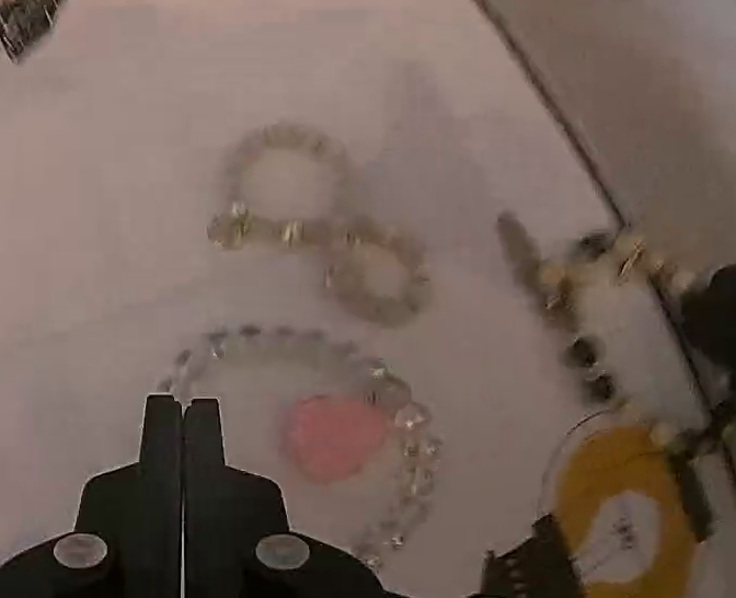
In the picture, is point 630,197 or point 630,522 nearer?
point 630,522

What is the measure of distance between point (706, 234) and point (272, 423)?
152 mm

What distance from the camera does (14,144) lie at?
0.505 ft

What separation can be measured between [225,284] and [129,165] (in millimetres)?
40

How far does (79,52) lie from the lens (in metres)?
0.167

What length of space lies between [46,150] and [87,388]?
6.4 centimetres

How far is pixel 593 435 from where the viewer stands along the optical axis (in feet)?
0.557

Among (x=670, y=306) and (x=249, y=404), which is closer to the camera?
(x=249, y=404)

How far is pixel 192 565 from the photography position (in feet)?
0.258

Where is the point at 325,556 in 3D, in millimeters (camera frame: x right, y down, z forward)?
(-4, 32, 80)

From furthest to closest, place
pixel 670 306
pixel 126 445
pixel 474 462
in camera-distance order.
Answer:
pixel 670 306 → pixel 474 462 → pixel 126 445

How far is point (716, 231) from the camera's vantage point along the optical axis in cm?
20.5

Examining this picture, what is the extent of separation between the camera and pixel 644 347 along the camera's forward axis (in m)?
0.183

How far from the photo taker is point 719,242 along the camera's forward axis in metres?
0.204

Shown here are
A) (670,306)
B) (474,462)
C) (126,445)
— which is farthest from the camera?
(670,306)

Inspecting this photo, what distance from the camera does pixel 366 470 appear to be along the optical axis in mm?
152

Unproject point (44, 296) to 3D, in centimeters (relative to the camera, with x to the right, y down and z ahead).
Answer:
(-7.4, 0.0, 14.4)

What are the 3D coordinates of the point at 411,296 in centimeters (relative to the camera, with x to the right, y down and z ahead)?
(1.1, -0.1, 16.8)

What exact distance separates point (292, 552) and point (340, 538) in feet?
0.227

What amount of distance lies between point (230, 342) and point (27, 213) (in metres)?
0.060

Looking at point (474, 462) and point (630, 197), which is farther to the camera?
point (630, 197)

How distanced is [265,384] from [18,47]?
0.388ft

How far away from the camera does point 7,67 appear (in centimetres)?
16.0
